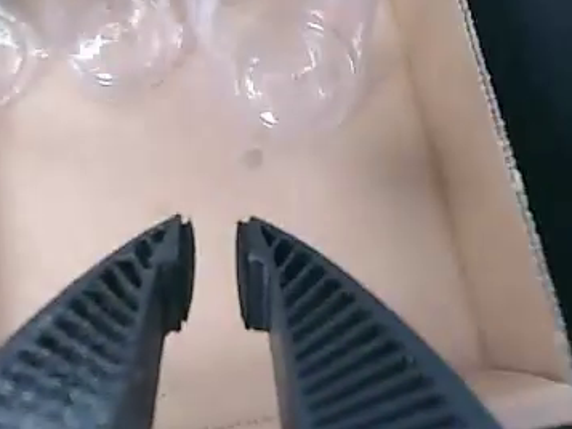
The camera sees the spot at pixel <159, 84> at a depth of 0.210 m.
From the lens, the spot at pixel <294, 324> is about 0.107 m away.
Depth comparison of the spot at pixel <77, 415> and the spot at pixel <545, 66>: the farther is the spot at pixel <545, 66>.
The spot at pixel <84, 164> has a depth from the camera of 0.207 m.
The scene depth at the spot at pixel <215, 287> is 0.198 m.
As the crow flies, the spot at pixel <159, 84> to the spot at pixel <215, 287> is 0.062 m.
Looking through the camera, the spot at pixel <428, 314> is about 0.193 m away.
